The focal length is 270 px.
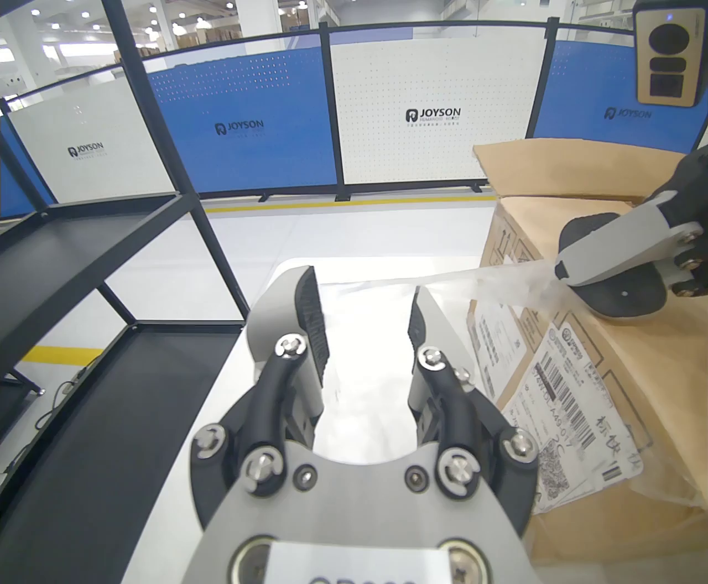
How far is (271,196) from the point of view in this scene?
2.645m

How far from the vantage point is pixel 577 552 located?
12.2cm

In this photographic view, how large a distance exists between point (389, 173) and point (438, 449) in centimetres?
259.6

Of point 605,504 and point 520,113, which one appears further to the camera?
point 520,113

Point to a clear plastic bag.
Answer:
(498,283)

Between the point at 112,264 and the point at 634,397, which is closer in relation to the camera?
the point at 634,397

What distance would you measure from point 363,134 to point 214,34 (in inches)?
70.91

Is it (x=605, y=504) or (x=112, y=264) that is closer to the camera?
(x=605, y=504)

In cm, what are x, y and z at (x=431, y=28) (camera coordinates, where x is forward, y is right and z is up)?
(171.8, 49.0, 183.9)

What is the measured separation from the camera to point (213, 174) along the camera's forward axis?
241.0 cm

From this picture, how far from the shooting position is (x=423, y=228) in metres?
2.026

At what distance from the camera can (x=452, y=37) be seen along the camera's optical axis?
173.1cm

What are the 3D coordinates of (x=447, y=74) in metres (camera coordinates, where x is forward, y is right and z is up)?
(1.877, 0.642, 1.618)

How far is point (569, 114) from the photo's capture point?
6.387 feet

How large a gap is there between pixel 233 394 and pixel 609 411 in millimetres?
310

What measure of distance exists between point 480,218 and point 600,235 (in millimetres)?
2218

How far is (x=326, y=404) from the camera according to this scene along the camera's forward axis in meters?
0.272

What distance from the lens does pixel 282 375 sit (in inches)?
3.26
